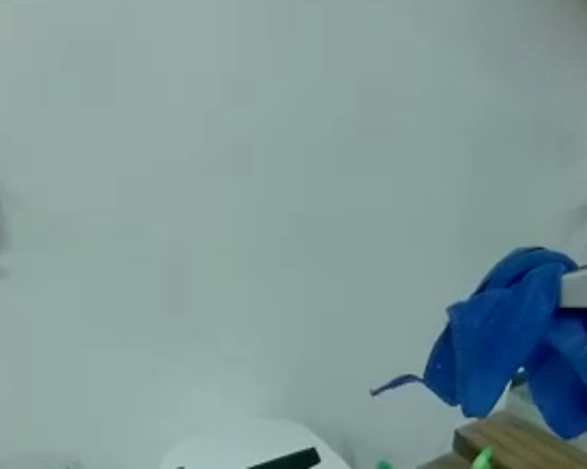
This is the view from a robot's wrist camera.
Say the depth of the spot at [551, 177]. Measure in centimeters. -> Depth: 115.8 centimeters.
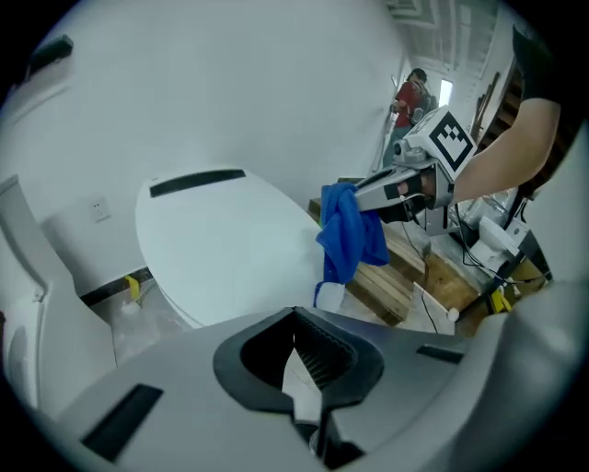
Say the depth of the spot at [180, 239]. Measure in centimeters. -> Depth: 22.4 centimeters.
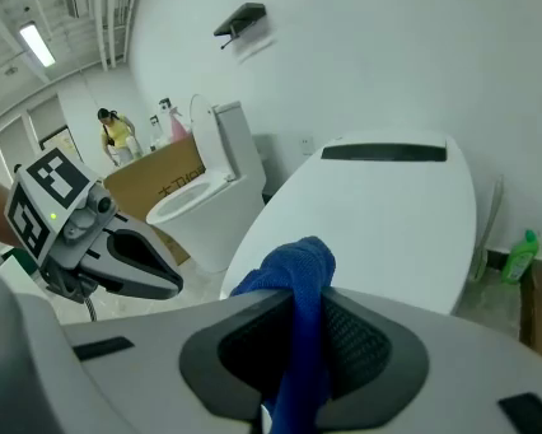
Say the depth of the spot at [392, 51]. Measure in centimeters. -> Depth: 35.4 centimeters.
